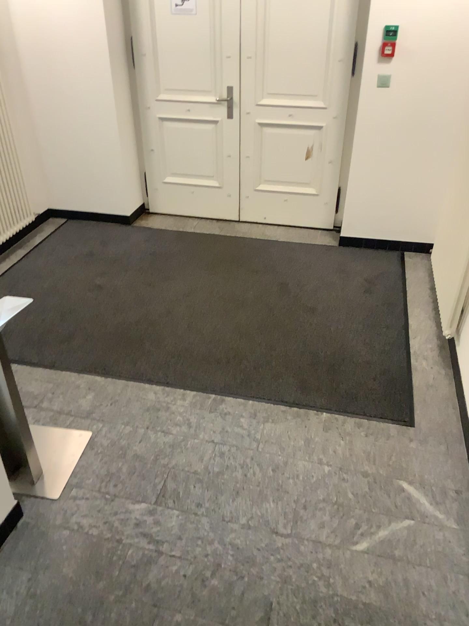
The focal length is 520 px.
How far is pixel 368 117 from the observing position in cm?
375

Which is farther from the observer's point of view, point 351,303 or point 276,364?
point 351,303

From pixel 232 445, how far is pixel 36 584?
3.34ft

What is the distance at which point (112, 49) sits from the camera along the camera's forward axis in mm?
4027

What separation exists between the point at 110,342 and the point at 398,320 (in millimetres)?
1892

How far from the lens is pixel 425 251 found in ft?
13.8

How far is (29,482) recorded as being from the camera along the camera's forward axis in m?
2.35

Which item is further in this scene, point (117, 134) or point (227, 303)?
point (117, 134)

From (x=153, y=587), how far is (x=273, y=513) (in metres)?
0.57

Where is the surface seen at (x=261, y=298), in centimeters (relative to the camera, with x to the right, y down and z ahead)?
(20, -6, 371)

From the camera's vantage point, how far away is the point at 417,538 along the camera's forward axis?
214cm

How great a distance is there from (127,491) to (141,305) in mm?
1545

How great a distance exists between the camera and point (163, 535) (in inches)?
84.6

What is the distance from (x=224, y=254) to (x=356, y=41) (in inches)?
71.8

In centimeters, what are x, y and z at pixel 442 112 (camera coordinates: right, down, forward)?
(146, -136, 364)

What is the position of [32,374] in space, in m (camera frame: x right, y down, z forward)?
(-1.18, 0.40, 3.04)

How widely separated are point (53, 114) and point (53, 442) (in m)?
2.91

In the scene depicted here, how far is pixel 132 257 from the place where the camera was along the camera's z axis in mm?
4246

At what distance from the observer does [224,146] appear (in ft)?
14.6

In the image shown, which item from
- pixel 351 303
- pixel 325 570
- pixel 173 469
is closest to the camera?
pixel 325 570

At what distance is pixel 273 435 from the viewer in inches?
103

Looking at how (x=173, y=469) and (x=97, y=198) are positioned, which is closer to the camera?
(x=173, y=469)

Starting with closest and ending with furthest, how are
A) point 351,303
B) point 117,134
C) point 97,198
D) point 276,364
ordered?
point 276,364, point 351,303, point 117,134, point 97,198
